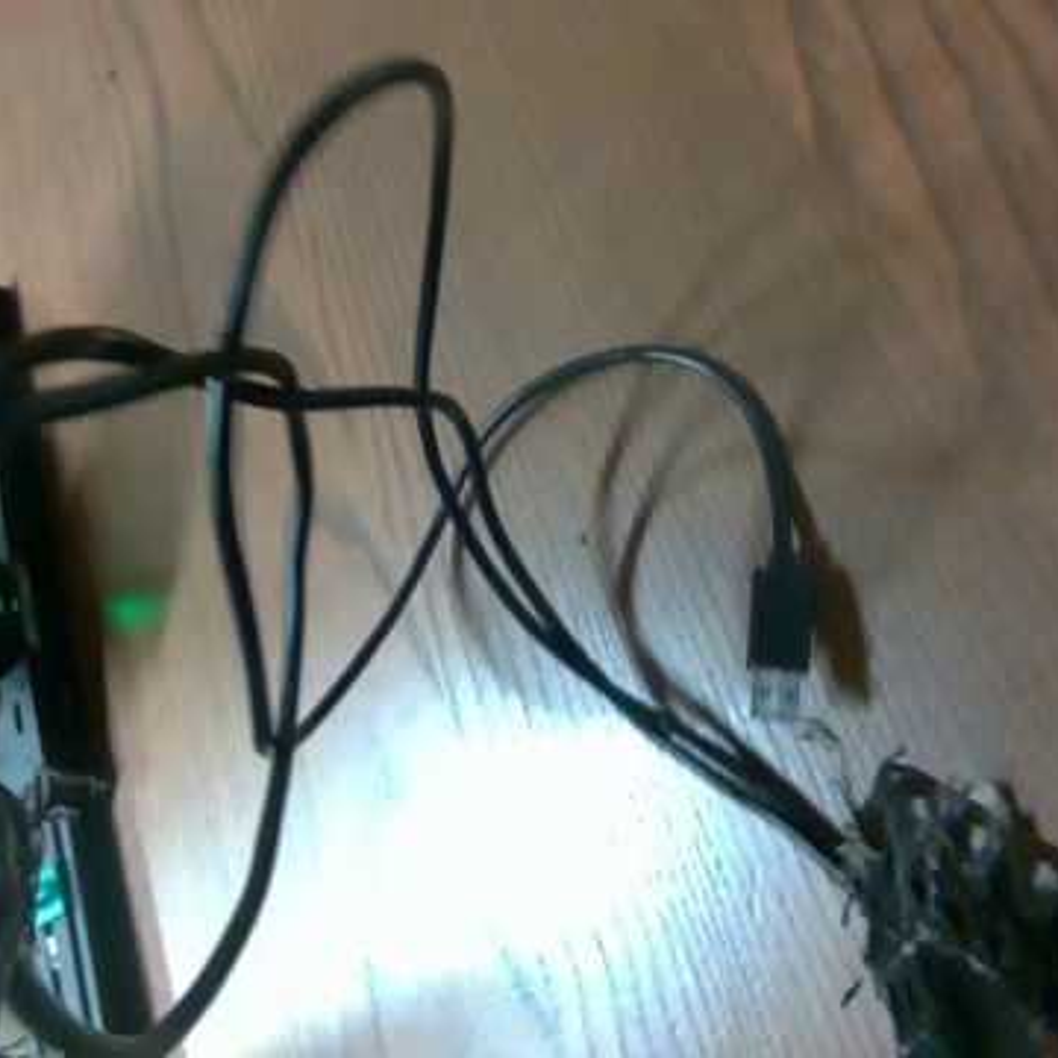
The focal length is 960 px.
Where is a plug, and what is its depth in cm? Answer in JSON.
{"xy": [780, 583], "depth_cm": 25.2}
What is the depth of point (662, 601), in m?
0.281
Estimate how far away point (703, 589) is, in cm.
27.3
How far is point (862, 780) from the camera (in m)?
0.241
